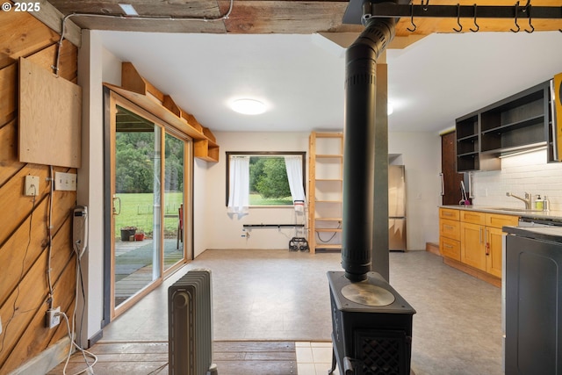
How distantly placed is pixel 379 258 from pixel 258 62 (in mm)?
2014

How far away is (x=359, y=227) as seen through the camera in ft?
3.96

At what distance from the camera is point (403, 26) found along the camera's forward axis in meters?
1.61

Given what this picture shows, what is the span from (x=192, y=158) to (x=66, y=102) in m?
2.59

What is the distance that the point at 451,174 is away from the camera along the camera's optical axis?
4457 mm

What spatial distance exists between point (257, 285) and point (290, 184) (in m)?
2.34

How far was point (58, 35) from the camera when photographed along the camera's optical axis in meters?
1.56

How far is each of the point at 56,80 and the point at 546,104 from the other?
4615 millimetres

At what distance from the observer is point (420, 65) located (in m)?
2.28

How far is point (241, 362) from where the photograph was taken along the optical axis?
1589 millimetres

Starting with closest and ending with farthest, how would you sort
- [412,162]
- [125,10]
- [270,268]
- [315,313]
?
[125,10], [315,313], [270,268], [412,162]

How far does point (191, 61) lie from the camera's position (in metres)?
2.19

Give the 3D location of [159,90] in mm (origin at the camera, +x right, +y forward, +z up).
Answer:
(-1484, 2818, 1179)

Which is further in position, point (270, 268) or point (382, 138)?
point (270, 268)

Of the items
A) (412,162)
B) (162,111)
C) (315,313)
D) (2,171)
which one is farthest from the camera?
(412,162)

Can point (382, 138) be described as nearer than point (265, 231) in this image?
Yes

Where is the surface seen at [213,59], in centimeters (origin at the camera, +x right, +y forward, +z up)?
(-63, 216, 120)

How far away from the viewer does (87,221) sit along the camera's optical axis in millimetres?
1678

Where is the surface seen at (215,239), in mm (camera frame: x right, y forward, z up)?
(-1369, 4832, -1084)

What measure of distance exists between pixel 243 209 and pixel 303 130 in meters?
2.05

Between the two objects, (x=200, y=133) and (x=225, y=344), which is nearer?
(x=225, y=344)

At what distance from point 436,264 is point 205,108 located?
4394 millimetres

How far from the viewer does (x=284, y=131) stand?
4812mm
